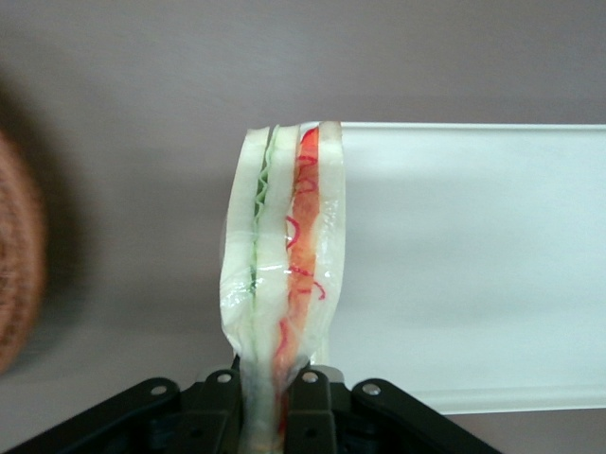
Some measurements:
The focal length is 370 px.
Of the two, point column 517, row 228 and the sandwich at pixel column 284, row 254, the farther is point column 517, row 228.
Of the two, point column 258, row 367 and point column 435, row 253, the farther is point column 435, row 253.
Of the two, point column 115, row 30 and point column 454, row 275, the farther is point column 454, row 275.
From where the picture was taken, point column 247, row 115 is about 10.7 in away.
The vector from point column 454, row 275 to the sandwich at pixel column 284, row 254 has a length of 8.8 in.
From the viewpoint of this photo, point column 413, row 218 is 11.8 in away.
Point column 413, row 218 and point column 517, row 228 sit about 3.6 in from each other.
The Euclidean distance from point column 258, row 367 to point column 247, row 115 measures 7.7 in.
